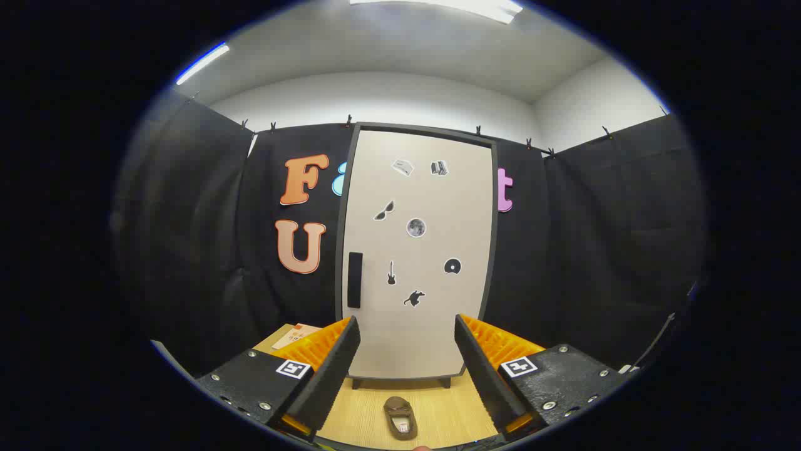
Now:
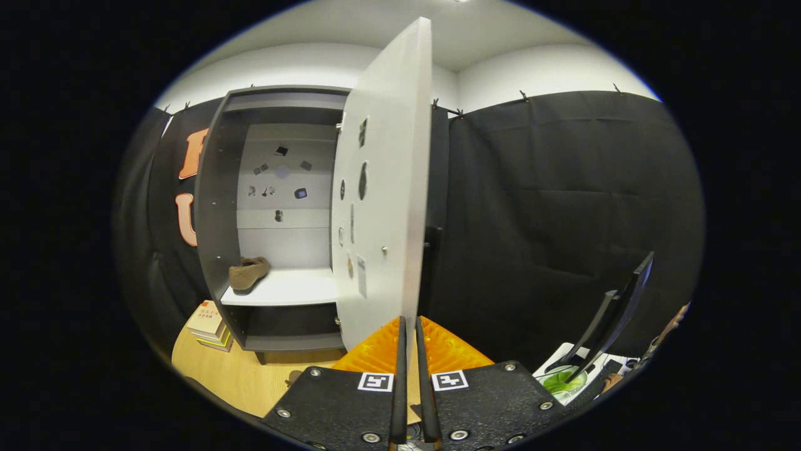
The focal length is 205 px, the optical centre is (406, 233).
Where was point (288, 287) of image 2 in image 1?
hidden
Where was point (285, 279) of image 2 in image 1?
hidden
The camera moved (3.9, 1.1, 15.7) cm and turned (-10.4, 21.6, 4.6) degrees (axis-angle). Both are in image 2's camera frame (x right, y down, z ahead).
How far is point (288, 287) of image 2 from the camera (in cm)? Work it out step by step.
In image 1: hidden, so can't triangulate
Estimated depth ≈ 49.5 cm
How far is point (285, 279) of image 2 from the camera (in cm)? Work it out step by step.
In image 1: hidden, so can't triangulate
Estimated depth ≈ 54.4 cm
